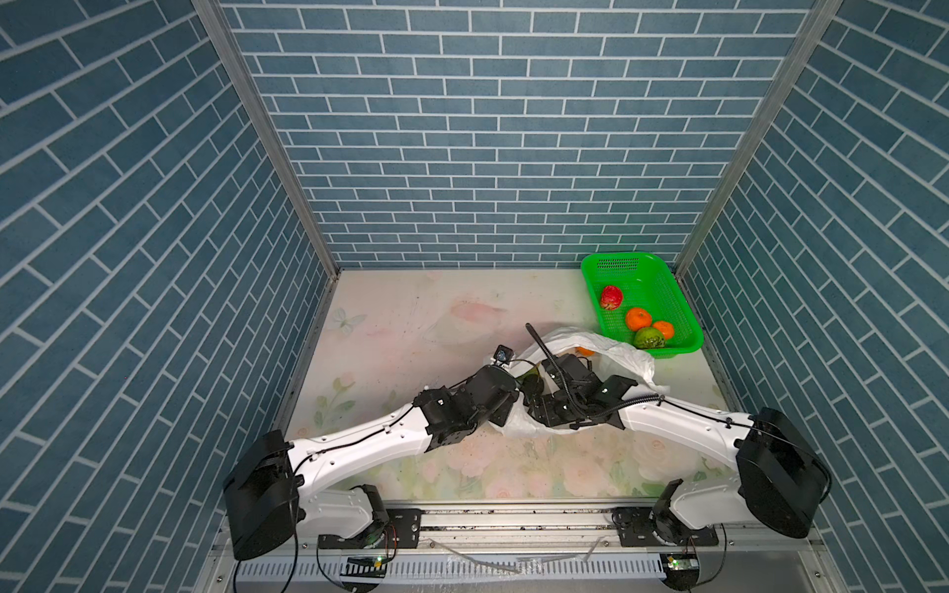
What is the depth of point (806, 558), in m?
0.732
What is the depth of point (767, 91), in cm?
84.8
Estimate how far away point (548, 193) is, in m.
1.055
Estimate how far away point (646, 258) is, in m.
1.161
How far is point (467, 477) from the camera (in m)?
0.818
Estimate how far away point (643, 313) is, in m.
1.058
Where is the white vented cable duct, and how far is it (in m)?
(528, 569), 0.713 m
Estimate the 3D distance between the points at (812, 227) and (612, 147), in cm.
47.2
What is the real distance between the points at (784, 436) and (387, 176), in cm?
100.2
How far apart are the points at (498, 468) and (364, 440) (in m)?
0.444
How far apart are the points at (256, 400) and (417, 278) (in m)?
0.575
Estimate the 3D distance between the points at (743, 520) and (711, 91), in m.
0.882
